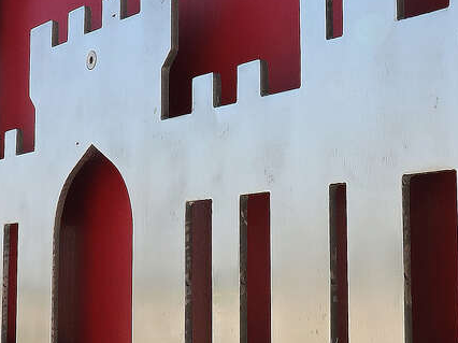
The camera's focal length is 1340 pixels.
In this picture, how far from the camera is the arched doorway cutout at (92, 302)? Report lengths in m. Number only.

1.81

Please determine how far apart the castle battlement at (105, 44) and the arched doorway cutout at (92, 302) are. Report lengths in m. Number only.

0.35

